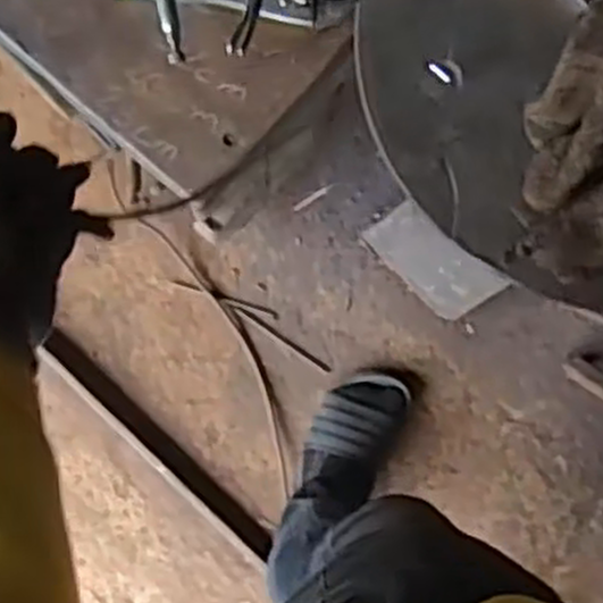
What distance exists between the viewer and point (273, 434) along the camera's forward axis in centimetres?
126.4

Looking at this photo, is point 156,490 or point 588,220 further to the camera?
point 156,490

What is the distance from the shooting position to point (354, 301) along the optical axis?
4.141ft

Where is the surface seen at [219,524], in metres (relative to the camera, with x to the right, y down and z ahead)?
(-0.118, 0.306, 1.280)

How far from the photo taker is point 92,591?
1.294m

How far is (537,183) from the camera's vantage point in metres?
0.396

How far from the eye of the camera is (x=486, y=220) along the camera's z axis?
1.352ft

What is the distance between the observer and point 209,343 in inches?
49.78

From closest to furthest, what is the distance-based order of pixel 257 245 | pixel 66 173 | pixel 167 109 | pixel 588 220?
pixel 588 220
pixel 66 173
pixel 167 109
pixel 257 245

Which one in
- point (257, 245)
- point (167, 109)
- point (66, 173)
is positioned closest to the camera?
point (66, 173)

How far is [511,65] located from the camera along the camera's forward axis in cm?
40.7

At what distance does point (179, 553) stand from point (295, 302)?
389 millimetres

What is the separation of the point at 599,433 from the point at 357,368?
0.327 m

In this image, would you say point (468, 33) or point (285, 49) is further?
point (285, 49)

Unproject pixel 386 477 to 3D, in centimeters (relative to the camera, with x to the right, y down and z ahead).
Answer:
(10.9, 23.5, 128.4)

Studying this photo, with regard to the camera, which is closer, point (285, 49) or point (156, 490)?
point (285, 49)

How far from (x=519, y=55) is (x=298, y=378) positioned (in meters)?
0.890

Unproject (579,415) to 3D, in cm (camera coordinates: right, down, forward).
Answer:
(36.2, 14.6, 128.7)

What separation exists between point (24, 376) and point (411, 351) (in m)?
0.847

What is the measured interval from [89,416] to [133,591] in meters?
0.256

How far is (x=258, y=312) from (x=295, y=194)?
0.171 meters

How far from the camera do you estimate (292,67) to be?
2.415ft

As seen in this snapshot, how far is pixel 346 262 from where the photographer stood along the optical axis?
49.59 inches
